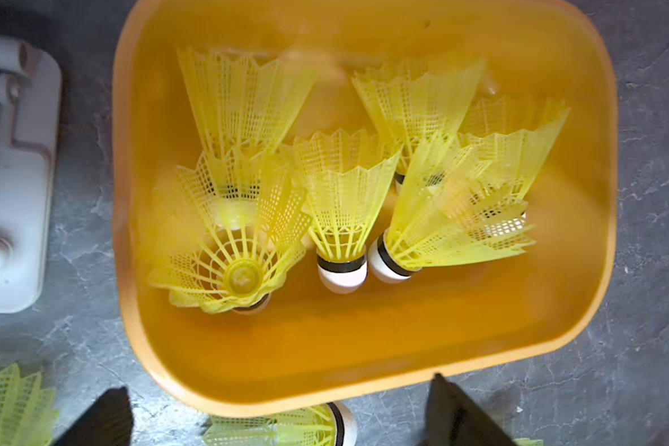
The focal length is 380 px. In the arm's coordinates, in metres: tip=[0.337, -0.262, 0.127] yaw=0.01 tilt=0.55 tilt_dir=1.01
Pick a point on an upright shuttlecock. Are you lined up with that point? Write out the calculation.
Upright shuttlecock: at (238, 273)
Where the gripper would land: (227, 312)
Gap right in the image ≈ 0.007 m
Gap up in the image ≈ 0.014 m
Image right, in the arm's axes = (cos(yaw), sin(yaw)) = (cos(0.01), sin(0.01)) = (1.000, 0.010)
Image up, in the arm's axes = (-sin(yaw), cos(yaw)) = (-0.010, 1.000)
Move = gap right × image right + gap up × image up = 0.007 × (1.000, 0.010) + 0.014 × (-0.010, 1.000) = (0.007, 0.014) m
New position = tip + move = (0.337, -0.262) + (0.007, 0.014) = (0.344, -0.248) m
Length of the move = √(0.007² + 0.014²) = 0.016 m
Lined up (within 0.02 m)? 0.016 < 0.02, so yes
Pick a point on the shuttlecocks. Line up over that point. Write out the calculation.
Shuttlecocks: at (342, 200)
Where the gripper would land: (227, 312)
Gap right in the image ≈ 0.049 m
Gap up in the image ≈ 0.045 m
Image right, in the arm's axes = (cos(yaw), sin(yaw)) = (cos(0.01), sin(0.01)) = (1.000, 0.010)
Image up, in the arm's axes = (-sin(yaw), cos(yaw)) = (-0.010, 1.000)
Move = gap right × image right + gap up × image up = 0.049 × (1.000, 0.010) + 0.045 × (-0.010, 1.000) = (0.049, 0.045) m
New position = tip + move = (0.337, -0.262) + (0.049, 0.045) = (0.386, -0.217) m
Length of the move = √(0.049² + 0.045²) = 0.067 m
Lined up before moving (within 0.02 m)? 0.067 ≥ 0.02, so no
